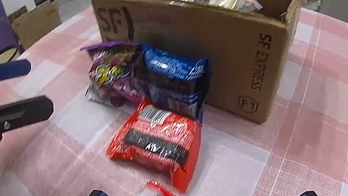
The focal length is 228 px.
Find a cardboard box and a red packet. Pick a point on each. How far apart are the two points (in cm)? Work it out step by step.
Cardboard box: pixel (230, 52), depth ≈ 17.6 cm
Red packet: pixel (158, 137), depth ≈ 18.9 cm
Difference across the image ≈ 9.1 cm
Depth difference = 18.9 - 17.6 = 1.3 cm
Distance = √(difference across the image² + depth difference²) = √(9.1² + 1.3²) = 9.2 cm
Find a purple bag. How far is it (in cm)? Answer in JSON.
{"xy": [116, 76], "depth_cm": 21.1}
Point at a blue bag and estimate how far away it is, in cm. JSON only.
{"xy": [175, 81], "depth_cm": 19.1}
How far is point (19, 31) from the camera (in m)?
1.020
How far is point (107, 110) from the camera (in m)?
0.240
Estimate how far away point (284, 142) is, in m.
0.214
